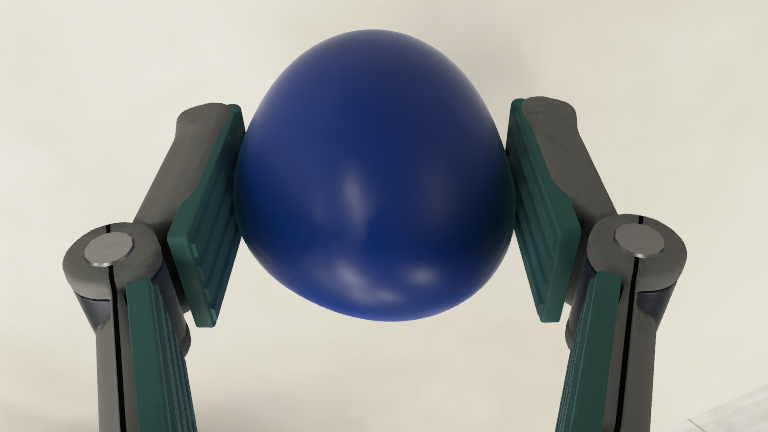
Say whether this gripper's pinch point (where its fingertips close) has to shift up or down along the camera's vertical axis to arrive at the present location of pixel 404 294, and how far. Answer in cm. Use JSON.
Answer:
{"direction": "down", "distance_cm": 2.3}

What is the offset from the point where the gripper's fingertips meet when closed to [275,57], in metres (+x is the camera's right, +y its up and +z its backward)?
(-0.042, 0.055, -0.116)

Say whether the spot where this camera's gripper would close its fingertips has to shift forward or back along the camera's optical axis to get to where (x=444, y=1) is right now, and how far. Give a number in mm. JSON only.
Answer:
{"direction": "forward", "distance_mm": 102}

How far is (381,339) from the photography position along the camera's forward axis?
14.52 inches

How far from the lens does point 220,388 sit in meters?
0.401

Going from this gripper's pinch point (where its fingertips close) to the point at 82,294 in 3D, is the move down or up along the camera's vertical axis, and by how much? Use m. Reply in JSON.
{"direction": "down", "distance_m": 0.021}

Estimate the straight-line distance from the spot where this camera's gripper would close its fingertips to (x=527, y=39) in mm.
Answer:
140

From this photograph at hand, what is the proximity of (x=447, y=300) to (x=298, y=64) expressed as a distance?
53mm

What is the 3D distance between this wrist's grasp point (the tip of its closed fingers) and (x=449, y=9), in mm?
128

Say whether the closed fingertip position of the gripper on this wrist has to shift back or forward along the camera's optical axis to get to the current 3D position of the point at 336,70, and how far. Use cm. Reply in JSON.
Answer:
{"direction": "back", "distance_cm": 2.6}

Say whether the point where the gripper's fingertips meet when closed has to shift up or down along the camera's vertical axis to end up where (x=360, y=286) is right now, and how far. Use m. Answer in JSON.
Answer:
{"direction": "down", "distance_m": 0.021}

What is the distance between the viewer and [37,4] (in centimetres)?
23.8

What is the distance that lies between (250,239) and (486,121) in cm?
5.2

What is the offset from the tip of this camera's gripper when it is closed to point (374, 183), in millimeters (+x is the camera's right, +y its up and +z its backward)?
(0, -3, 30)

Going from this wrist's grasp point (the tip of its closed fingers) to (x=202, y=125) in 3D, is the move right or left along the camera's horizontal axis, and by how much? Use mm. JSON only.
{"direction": "left", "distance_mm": 36}

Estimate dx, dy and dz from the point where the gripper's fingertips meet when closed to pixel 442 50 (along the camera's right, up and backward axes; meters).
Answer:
(0.025, 0.058, -0.114)

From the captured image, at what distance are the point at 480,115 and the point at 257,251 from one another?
0.052 meters

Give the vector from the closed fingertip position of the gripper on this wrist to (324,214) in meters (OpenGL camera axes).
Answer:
(-0.009, -0.009, 0.028)

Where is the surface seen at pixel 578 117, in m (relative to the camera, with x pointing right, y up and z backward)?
(0.084, 0.043, -0.271)

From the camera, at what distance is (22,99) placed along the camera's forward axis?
265 mm
